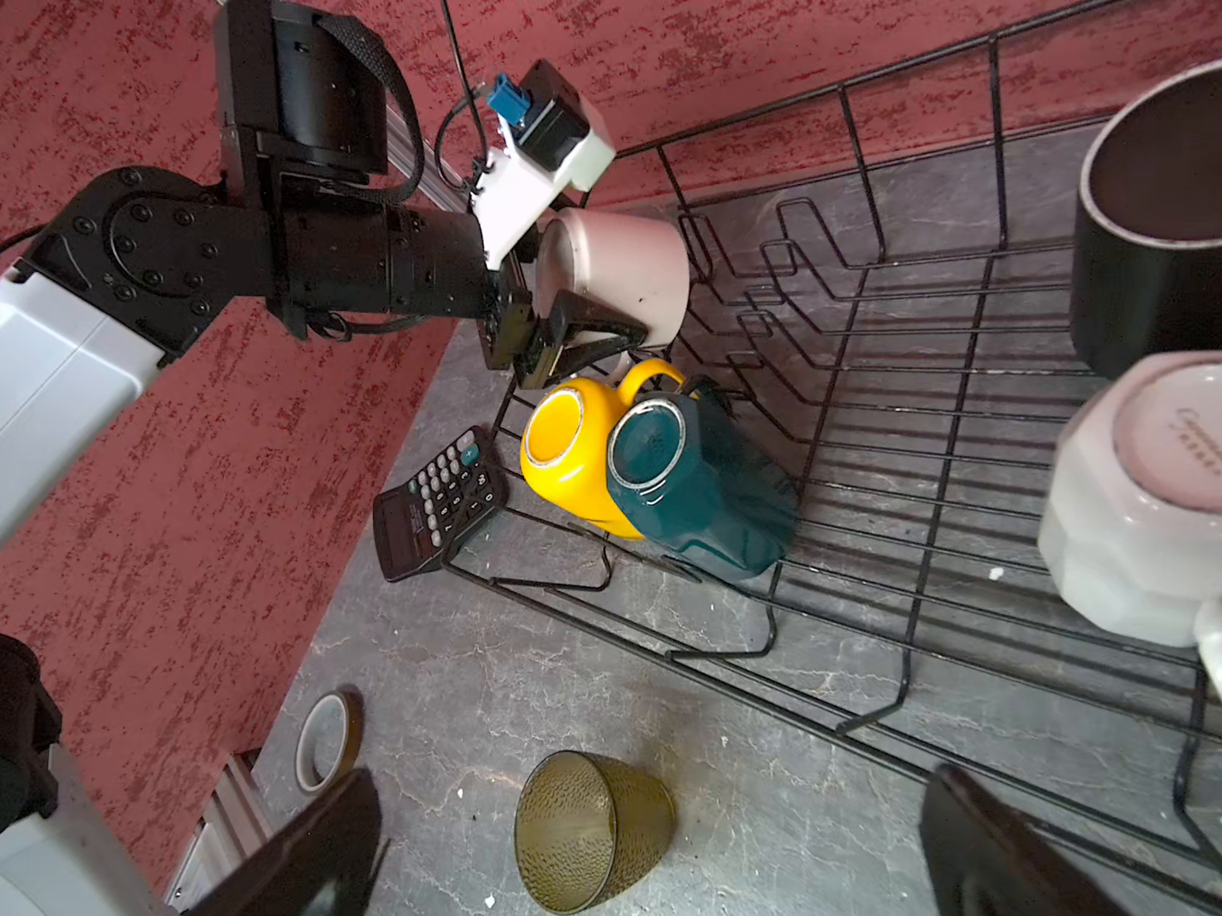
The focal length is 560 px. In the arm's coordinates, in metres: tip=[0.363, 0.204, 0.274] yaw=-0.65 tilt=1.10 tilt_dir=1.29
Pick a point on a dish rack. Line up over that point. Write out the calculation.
Dish rack: pixel (843, 85)
Spot straight below the gripper: (929, 811)
Offset right in the picture ≈ 0.060 m (measured in the arm's xy plane; from this camera angle, the point appears left of the landing spot)
Offset up in the picture ≈ 0.351 m
Picture right, in the arm's axes = (cos(yaw), sin(yaw)) = (cos(-0.65), sin(-0.65)) = (0.796, -0.605)
Picture up, in the arm's axes = (-sin(yaw), cos(yaw)) = (0.605, 0.796)
Move = offset right · picture right + offset up · picture up = 0.060 · (0.796, -0.605) + 0.351 · (0.605, 0.796) = (0.260, 0.243) m
Target = tip + move = (0.363, 0.204) + (0.260, 0.243) = (0.623, 0.447) m
Length of the move = √(0.260² + 0.243²) = 0.356 m
Lined up already (within 0.02 m)? 0.356 ≥ 0.02, so no
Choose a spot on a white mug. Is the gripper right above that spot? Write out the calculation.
White mug: pixel (632, 258)
Spot straight below the gripper: (929, 811)
Offset right in the picture ≈ -0.083 m
Offset up in the picture ≈ 0.295 m
Picture right, in the arm's axes = (cos(yaw), sin(yaw)) = (cos(-0.65), sin(-0.65)) = (0.796, -0.605)
Picture up, in the arm's axes = (-sin(yaw), cos(yaw)) = (0.605, 0.796)
Move = offset right · picture right + offset up · picture up = -0.083 · (0.796, -0.605) + 0.295 · (0.605, 0.796) = (0.112, 0.285) m
Target = tip + move = (0.363, 0.204) + (0.112, 0.285) = (0.475, 0.489) m
Length of the move = √(0.112² + 0.285²) = 0.306 m
Lined up (within 0.02 m)? 0.306 ≥ 0.02, so no
